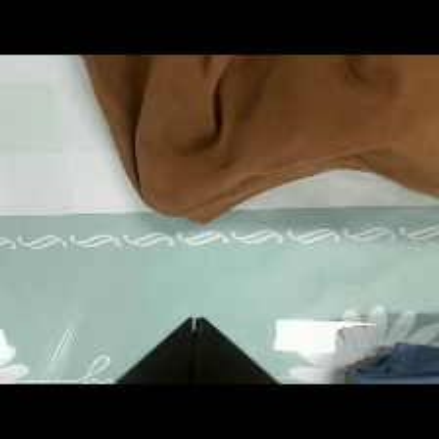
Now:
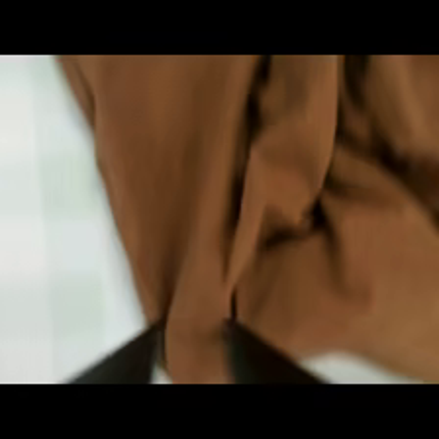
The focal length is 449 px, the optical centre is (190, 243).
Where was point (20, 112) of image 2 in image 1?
out of view
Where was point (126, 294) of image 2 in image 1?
[89, 119]
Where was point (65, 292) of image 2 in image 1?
[15, 118]
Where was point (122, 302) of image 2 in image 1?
[85, 129]
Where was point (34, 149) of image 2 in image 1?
out of view
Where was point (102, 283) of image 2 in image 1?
[59, 105]
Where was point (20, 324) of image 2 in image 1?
out of view
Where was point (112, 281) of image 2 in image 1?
[71, 102]
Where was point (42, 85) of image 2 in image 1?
out of view
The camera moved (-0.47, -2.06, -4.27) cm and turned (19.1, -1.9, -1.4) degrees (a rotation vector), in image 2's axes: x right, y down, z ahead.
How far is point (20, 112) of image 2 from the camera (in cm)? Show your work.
Match in image 1: out of view, so can't triangulate
Depth ≈ 31.8 cm
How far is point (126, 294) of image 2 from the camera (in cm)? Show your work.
Match in image 1: (89, 119)
Lens distortion: small
With the camera's turn undone = (89, 119) rotated by (-19.1, 1.9, 1.4) degrees = (109, 270)
Shift in y = 270 - 294 = -24 px
Pixels from centre = 270 - 243 = 27 px
Depth = (focal length · move down - pixels from centre · move ahead) / shift = (449 · (-2.06) - 27 · (-4.27)) / (-24) = (-924.94 - (-115.29)) / (-24) = -809.65 / (-24) = 33.7 cm
